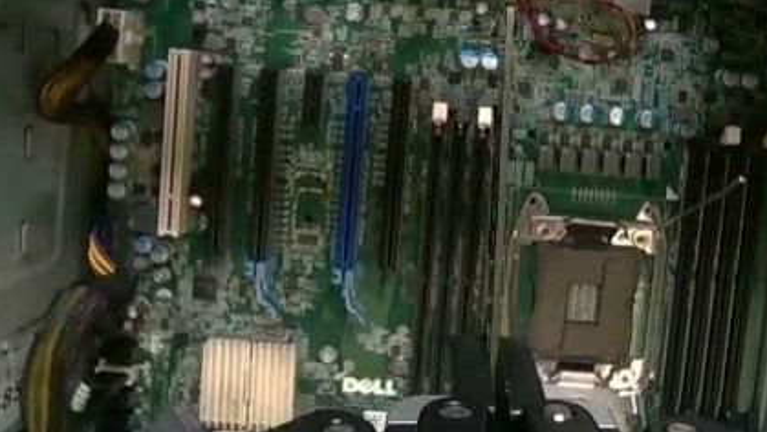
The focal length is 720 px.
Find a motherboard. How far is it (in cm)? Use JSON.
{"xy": [361, 174], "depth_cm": 34.4}
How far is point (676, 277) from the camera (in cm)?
35.2
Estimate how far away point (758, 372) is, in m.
0.360
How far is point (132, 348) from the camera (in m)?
0.348
